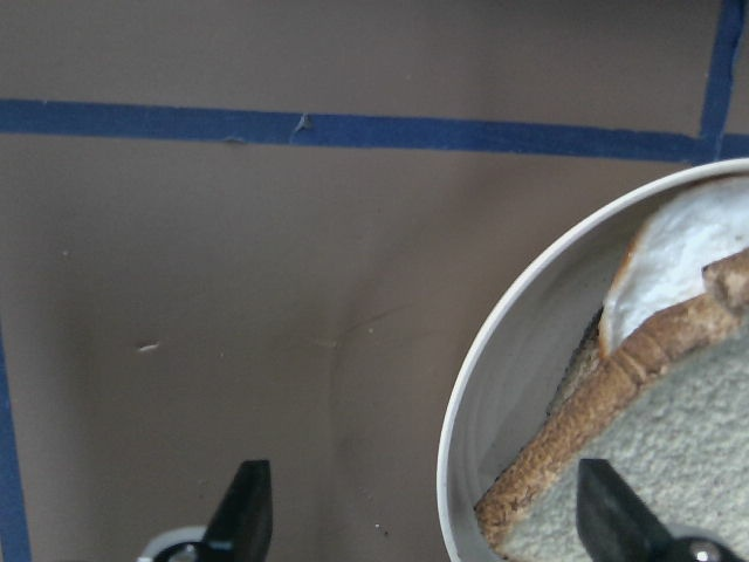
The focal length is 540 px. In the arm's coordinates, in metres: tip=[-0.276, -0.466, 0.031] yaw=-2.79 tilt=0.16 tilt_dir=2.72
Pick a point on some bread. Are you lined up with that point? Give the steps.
Bread: at (672, 432)
Going straight down, the gripper lands at: (399, 415)
Gap right in the image ≈ 0.078 m
Gap up in the image ≈ 0.009 m (measured parallel to the ground, though from here the point appears below the landing spot)
Image right, in the arm's axes = (cos(yaw), sin(yaw)) = (cos(-2.79), sin(-2.79)) = (-0.939, -0.344)
Image up, in the arm's axes = (-sin(yaw), cos(yaw)) = (0.344, -0.939)
Move = gap right × image right + gap up × image up = 0.078 × (-0.939, -0.344) + 0.009 × (0.344, -0.939) = (-0.070, -0.035) m
New position = tip + move = (-0.276, -0.466) + (-0.070, -0.035) = (-0.346, -0.501) m
Length of the move = √((-0.070)² + (-0.035)²) = 0.078 m
Lined up (within 0.02 m)? 0.078 ≥ 0.02, so no
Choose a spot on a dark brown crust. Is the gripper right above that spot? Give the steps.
Dark brown crust: at (700, 321)
Going straight down, the gripper lands at: (399, 415)
Gap right in the image ≈ 0.079 m
Gap up in the image ≈ 0.046 m
Image right, in the arm's axes = (cos(yaw), sin(yaw)) = (cos(-2.79), sin(-2.79)) = (-0.939, -0.344)
Image up, in the arm's axes = (-sin(yaw), cos(yaw)) = (0.344, -0.939)
Move = gap right × image right + gap up × image up = 0.079 × (-0.939, -0.344) + 0.046 × (0.344, -0.939) = (-0.058, -0.070) m
New position = tip + move = (-0.276, -0.466) + (-0.058, -0.070) = (-0.334, -0.536) m
Length of the move = √((-0.058)² + (-0.070)²) = 0.091 m
Lined up (within 0.02 m)? 0.091 ≥ 0.02, so no
